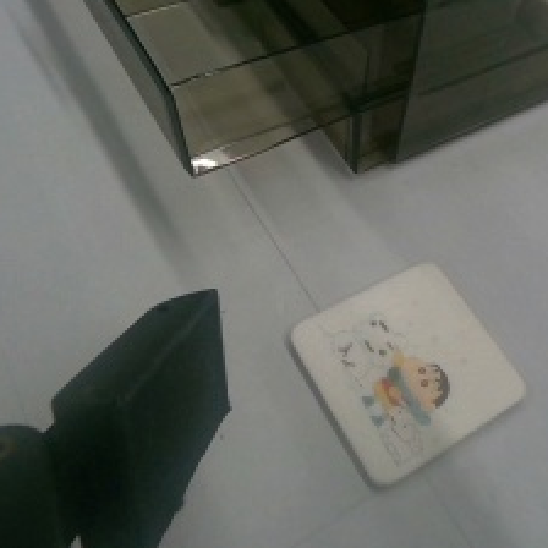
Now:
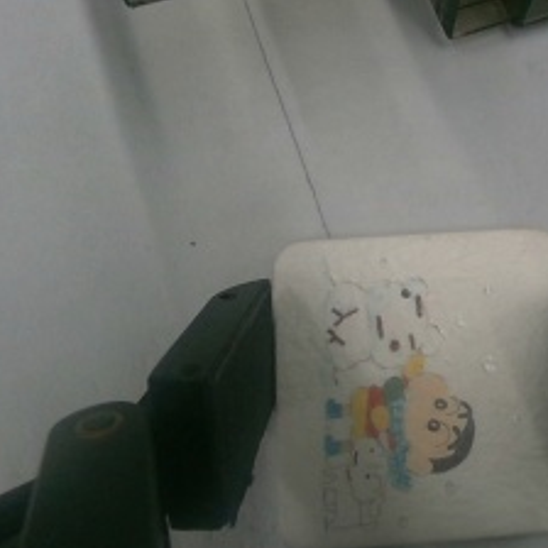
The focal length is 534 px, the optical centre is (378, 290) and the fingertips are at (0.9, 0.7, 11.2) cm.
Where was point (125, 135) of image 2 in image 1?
[165, 254]
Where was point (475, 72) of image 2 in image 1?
[374, 190]
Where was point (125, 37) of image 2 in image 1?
[153, 197]
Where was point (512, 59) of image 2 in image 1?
[394, 181]
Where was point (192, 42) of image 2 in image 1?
[197, 196]
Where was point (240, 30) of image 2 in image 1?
[227, 185]
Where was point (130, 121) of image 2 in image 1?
[166, 245]
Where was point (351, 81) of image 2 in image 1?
[302, 205]
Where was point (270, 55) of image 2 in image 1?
[249, 197]
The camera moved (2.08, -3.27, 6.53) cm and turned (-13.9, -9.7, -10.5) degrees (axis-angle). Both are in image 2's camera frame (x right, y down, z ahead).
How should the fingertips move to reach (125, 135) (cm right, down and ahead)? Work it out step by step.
Match in image 1: (165, 254)
Lens distortion: small
Without the rotation = (165, 254) rotated by (13.9, 9.7, 10.5) degrees = (277, 94)
Parallax in x = 277 - 125 = 152 px
Pixels from centre = 277 - 378 = -101 px
Depth = (focal length * move right - pixels from centre * move ahead) / parallax = (534 * 2.08 - (-101) * 6.53) / 152 = (1110.72 - (-659.53)) / 152 = 1770.25 / 152 = 11.6 cm
Right of the camera = (x - centre x) * depth / focal length = (125 - 378) * 11.6 / 534 = -5.5 cm
Down from the camera = (y - centre y) * depth / focal length = (135 - 290) * 11.6 / 534 = -3.4 cm
Offset = (right, down, depth) - fingertips = (-5.5, -3.4, 11.6) - (0.9, 0.7, 11.2) = (-6.4, -4.1, 0.4) cm
Would closing now pinch that exact spot? no
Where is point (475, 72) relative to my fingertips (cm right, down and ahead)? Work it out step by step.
Match in image 1: (374, 190)
Lens distortion: small
Without the rotation = (374, 190) rotated by (13.9, 9.7, 10.5) degrees = (501, 54)
Parallax in x = 501 - 475 = 26 px
Pixels from centre = 501 - 378 = 123 px
Depth = (focal length * move right - pixels from centre * move ahead) / parallax = (534 * 2.08 - 123 * 6.53) / 26 = (1110.72 - 803.19) / 26 = 307.53 / 26 = 11.8 cm
Right of the camera = (x - centre x) * depth / focal length = (475 - 378) * 11.8 / 534 = 2.1 cm
Down from the camera = (y - centre y) * depth / focal length = (72 - 290) * 11.8 / 534 = -4.8 cm
Offset = (right, down, depth) - fingertips = (2.1, -4.8, 11.8) - (0.9, 0.7, 11.2) = (1.2, -5.5, 0.6) cm
Would closing now pinch that exact spot? no
